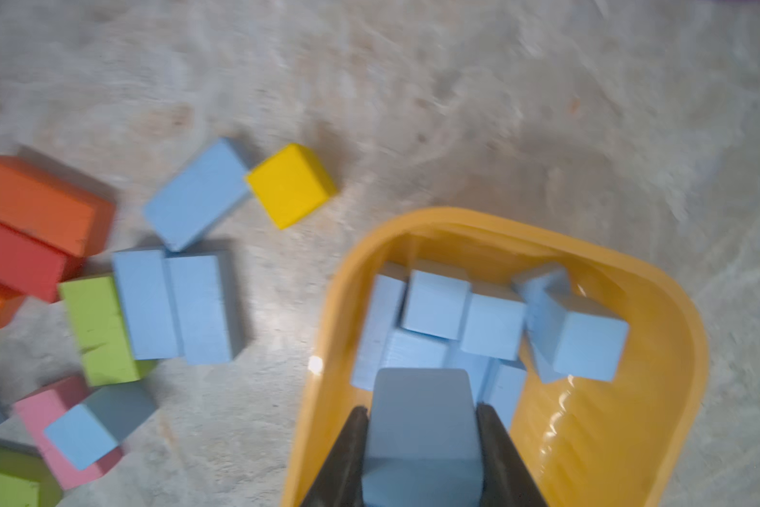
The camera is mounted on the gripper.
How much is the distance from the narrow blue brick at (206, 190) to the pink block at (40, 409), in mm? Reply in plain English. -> roughly 168mm
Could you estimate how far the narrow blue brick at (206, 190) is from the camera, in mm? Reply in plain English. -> Roughly 176mm.
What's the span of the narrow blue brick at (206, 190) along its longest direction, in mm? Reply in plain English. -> Approximately 63mm.
